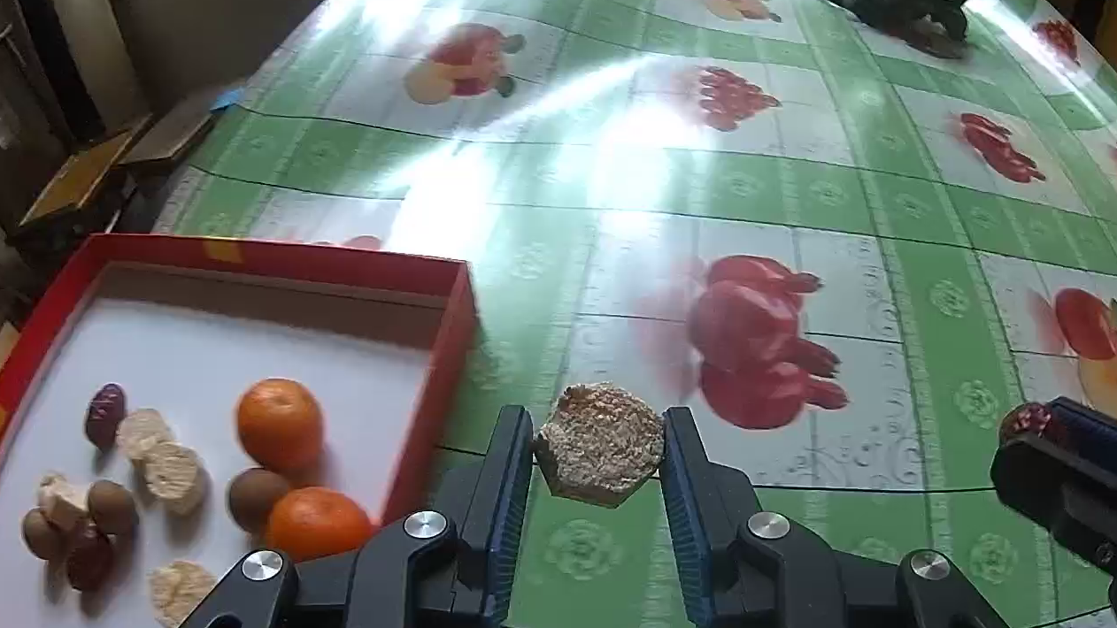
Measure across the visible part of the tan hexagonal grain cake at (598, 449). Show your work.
Actual size ≈ 2.6 cm
Endpoints: (585, 503), (614, 385)
Size in the image = √((614 - 585)² + (503 - 385)²) = 122 px
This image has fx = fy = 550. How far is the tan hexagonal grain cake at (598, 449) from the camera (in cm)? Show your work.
Depth = focal length · actual size / size in the image = 550 · 2.6 / 122 = 11.7 cm
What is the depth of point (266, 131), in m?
0.31
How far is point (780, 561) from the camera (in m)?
0.07
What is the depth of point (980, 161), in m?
0.30
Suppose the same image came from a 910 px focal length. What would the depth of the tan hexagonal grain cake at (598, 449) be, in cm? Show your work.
Depth = focal length · actual size / size in the image = 910 · 2.6 / 122 = 19.4 cm
